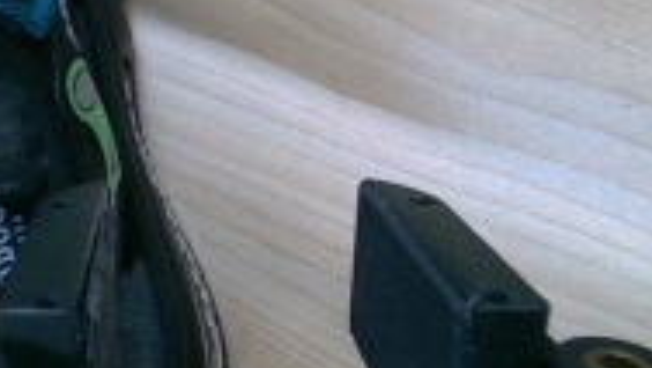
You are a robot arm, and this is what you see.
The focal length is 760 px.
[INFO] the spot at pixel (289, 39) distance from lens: 20.5 cm
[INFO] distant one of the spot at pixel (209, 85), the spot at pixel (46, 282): The spot at pixel (209, 85)
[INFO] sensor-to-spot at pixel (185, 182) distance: 19.3 cm
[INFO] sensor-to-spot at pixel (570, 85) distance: 20.5 cm
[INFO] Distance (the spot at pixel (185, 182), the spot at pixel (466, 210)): 7.0 cm
